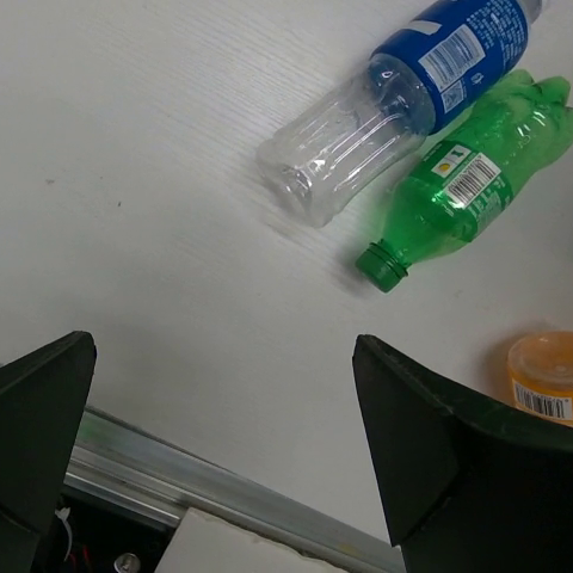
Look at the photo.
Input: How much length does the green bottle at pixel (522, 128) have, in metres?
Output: 0.161
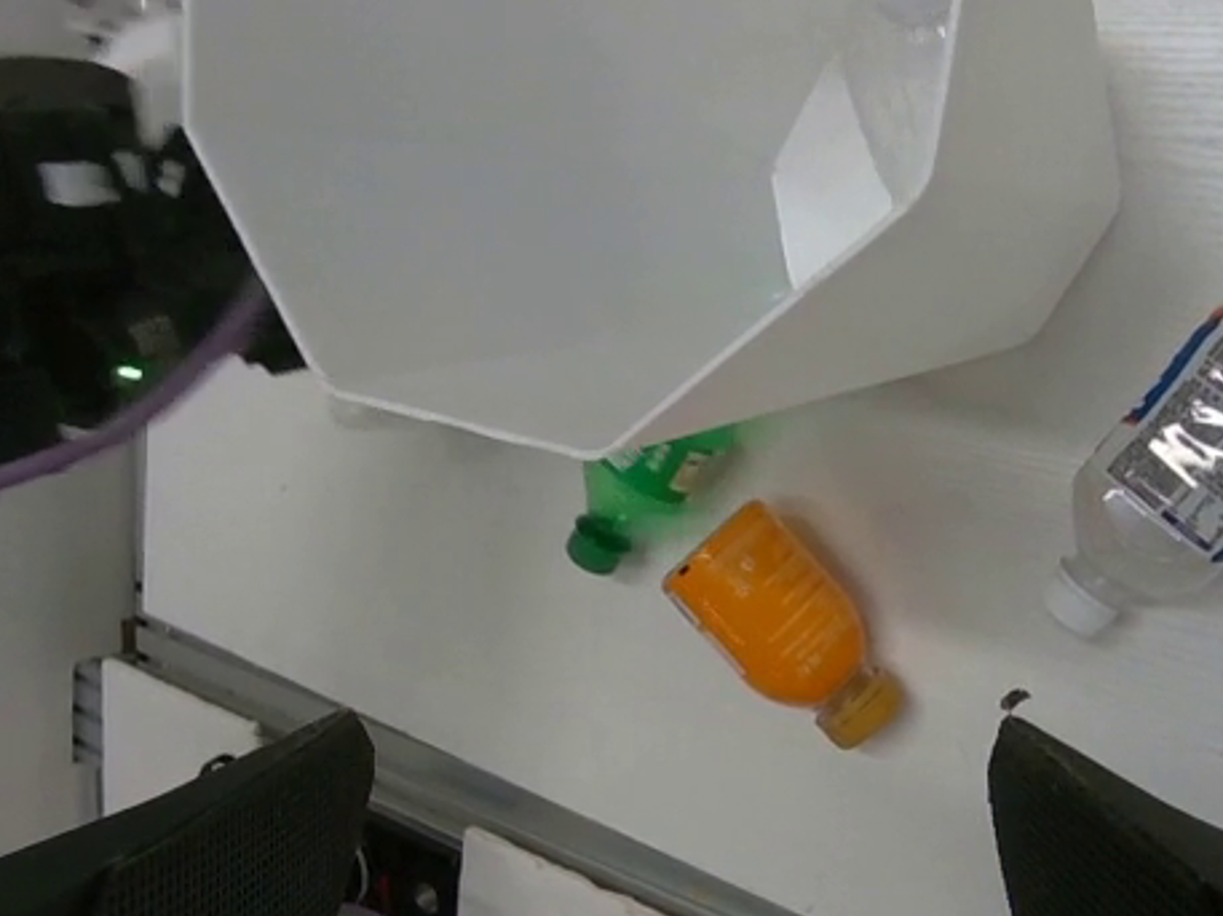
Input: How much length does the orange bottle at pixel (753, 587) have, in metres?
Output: 0.119
